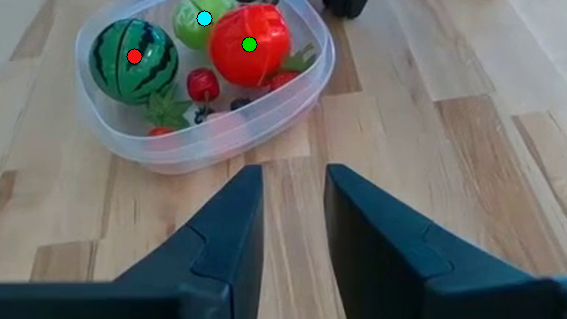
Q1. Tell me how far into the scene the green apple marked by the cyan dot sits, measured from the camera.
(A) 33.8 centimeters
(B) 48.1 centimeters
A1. (A)

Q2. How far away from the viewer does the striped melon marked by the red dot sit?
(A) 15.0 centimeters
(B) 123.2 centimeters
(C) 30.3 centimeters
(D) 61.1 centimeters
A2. (C)

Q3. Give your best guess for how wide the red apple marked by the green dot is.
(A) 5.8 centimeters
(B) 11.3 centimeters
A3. (A)

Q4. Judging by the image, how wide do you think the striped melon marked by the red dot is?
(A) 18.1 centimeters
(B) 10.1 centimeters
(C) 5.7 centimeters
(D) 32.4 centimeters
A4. (C)

